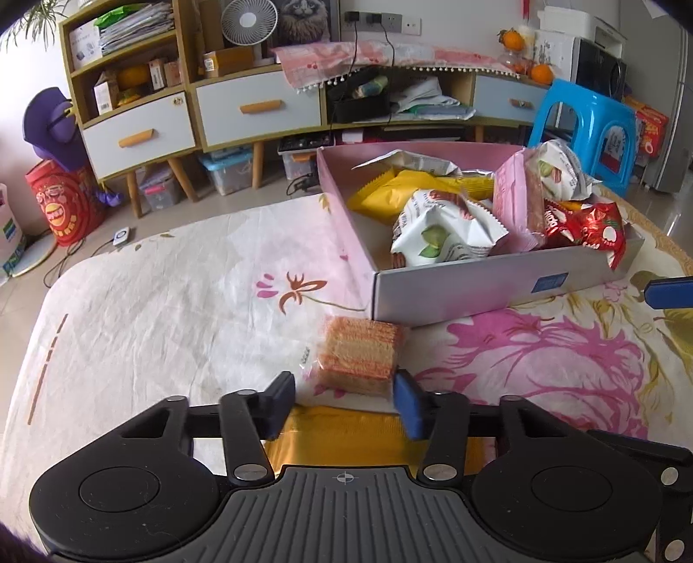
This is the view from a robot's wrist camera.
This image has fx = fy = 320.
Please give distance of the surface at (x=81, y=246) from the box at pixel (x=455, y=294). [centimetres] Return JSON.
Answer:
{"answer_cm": 125.6}
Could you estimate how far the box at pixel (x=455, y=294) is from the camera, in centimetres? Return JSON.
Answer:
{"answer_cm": 17.4}
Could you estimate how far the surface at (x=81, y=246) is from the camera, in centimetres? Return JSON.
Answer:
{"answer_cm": 87.1}
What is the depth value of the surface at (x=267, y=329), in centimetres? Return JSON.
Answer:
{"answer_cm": 19.8}
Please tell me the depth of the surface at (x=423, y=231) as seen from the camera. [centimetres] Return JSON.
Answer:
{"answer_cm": 16.6}
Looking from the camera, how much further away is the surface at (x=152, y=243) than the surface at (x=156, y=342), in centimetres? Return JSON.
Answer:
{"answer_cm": 7.8}
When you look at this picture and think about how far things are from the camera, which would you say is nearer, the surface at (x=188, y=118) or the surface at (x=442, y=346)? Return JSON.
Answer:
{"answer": "surface at (x=442, y=346)"}
